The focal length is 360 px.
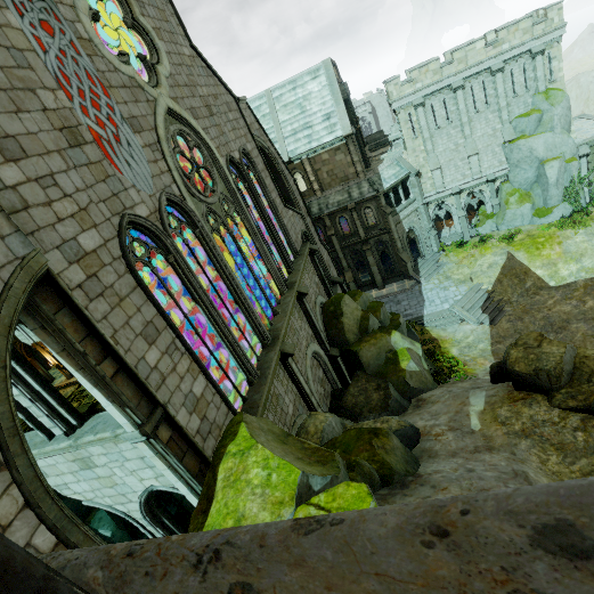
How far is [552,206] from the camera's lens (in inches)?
1240

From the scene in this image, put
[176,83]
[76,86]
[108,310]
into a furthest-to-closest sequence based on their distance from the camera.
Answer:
1. [176,83]
2. [76,86]
3. [108,310]

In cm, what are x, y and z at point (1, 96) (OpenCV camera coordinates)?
(-586, -400, 765)

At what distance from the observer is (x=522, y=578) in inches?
23.4

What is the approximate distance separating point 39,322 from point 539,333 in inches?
701

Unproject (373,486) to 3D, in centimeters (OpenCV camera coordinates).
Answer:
(195, 478, 909)

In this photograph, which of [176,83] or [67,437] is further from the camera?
[176,83]

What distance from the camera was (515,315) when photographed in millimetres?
27040

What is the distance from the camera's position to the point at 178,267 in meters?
11.4

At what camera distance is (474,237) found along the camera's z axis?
118 feet

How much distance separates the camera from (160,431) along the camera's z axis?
9022 mm

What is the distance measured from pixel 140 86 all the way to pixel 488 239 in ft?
106

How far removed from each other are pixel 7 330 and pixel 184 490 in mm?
5739

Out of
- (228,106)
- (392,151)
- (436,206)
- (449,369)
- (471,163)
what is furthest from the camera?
(392,151)

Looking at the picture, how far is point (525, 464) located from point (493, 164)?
30.1m

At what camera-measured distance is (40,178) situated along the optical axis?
7881mm

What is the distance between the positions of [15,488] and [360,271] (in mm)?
36633

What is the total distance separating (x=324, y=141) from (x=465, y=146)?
13.0 metres

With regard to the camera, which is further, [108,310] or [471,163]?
[471,163]

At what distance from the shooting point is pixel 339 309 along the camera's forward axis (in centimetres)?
2284

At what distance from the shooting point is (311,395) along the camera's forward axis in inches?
651

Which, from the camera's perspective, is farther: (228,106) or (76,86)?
(228,106)

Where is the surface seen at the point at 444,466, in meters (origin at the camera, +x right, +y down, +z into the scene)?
(4.43, 5.09, 10.67)
